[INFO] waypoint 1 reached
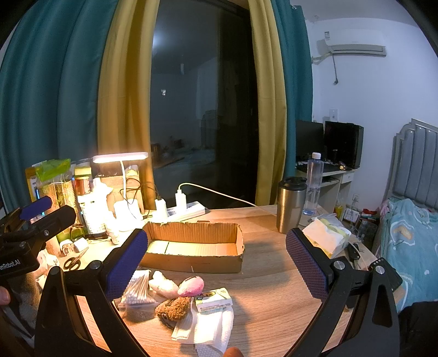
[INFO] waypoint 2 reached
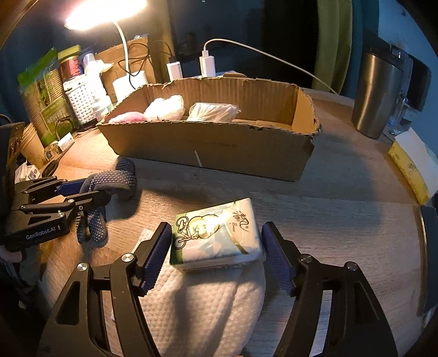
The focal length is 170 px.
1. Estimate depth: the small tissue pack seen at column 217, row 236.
roughly 10.8 centimetres
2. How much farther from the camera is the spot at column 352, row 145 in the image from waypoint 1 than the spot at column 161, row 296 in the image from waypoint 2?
115.4 centimetres
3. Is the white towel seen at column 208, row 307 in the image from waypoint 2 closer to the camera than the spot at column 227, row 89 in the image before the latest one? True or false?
true
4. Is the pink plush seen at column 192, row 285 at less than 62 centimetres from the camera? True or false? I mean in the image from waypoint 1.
true
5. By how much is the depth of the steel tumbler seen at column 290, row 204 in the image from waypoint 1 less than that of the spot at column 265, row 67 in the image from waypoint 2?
28.2 centimetres
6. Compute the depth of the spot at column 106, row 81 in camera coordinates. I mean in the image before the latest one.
roughly 49.5 centimetres
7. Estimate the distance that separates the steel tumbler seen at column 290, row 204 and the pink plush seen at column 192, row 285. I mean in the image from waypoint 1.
roughly 33.4 centimetres
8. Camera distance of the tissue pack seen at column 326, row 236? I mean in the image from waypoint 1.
roughly 35.5 centimetres
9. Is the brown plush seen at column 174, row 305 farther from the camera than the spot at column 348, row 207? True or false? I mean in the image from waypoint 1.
false
